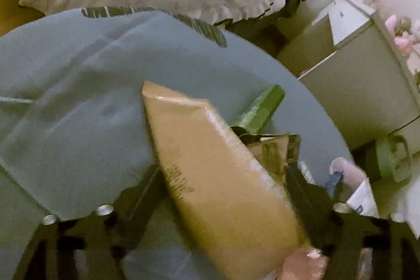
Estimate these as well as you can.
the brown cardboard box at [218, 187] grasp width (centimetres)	5.0
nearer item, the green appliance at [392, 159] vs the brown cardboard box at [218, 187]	brown cardboard box
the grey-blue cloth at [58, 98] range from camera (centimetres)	9.4
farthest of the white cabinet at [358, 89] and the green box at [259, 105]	white cabinet
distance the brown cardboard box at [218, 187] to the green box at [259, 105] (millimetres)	92
